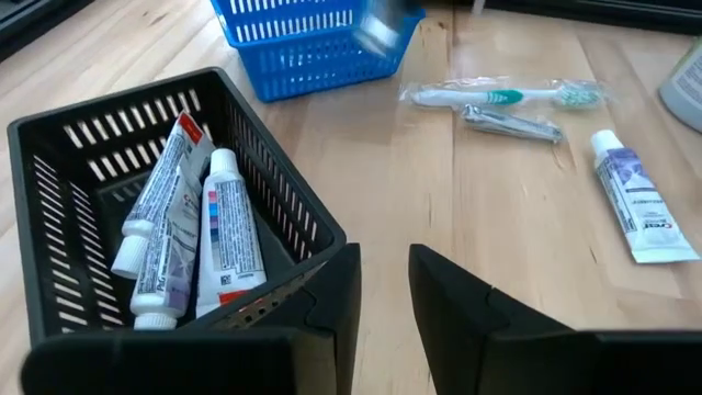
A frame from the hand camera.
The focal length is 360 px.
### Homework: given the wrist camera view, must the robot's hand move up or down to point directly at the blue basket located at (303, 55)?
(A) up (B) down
A

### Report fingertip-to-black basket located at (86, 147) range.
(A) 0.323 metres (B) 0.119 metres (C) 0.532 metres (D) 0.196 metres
D

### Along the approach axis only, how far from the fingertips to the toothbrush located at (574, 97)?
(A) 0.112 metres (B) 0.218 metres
B

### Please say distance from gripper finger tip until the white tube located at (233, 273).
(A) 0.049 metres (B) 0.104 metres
B

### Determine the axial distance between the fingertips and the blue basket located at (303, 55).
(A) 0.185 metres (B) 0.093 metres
A

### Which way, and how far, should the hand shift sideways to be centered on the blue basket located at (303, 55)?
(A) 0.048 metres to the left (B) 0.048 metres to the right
A

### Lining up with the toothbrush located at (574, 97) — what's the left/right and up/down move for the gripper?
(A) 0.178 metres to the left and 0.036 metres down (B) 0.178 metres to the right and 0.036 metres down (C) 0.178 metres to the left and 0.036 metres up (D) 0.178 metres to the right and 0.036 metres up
D

